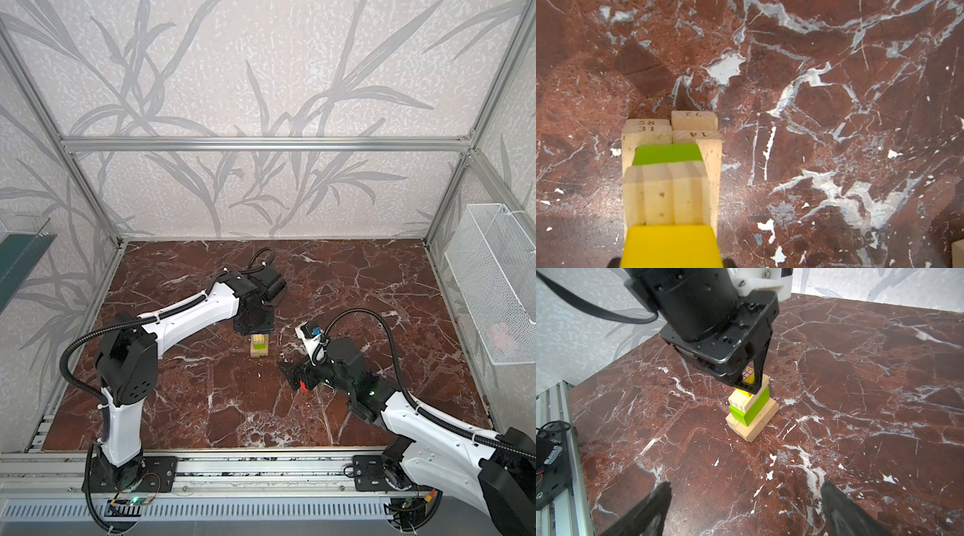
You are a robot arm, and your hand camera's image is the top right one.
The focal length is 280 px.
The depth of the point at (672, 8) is 13.9 centimetres.
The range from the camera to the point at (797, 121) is 18.0 centimetres.
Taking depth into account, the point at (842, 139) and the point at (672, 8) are 12.6 centimetres apart.
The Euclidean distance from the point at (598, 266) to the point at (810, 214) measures 14.3 centimetres.
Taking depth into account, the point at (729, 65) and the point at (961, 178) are 17.1 centimetres apart.
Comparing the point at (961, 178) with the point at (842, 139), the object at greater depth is the point at (961, 178).
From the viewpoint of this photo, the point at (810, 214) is 20.1 centimetres away.
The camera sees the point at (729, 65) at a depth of 15.8 centimetres.
